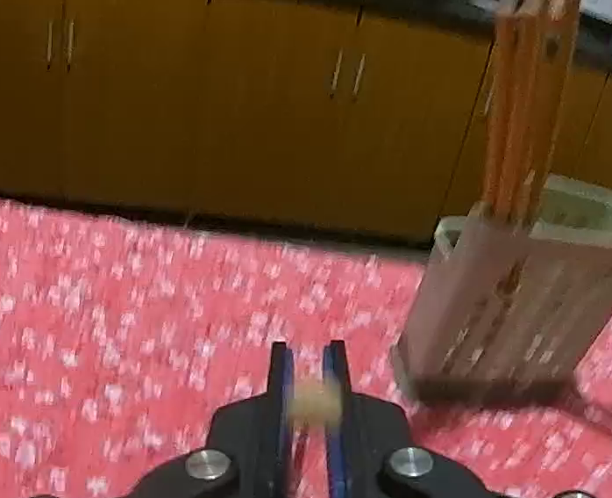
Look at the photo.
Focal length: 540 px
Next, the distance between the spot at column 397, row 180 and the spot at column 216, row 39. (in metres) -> Best guess: 0.645 metres.
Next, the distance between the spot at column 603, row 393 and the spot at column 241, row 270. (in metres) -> Best guess: 0.307 metres.
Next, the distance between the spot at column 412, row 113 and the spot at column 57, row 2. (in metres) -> Best guess: 0.984 metres.
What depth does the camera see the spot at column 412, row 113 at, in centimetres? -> Looks like 141.1 centimetres.
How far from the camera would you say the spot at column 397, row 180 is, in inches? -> Roughly 60.1 inches.
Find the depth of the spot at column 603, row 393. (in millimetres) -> The camera is 372 millimetres from the spot at column 603, row 393.
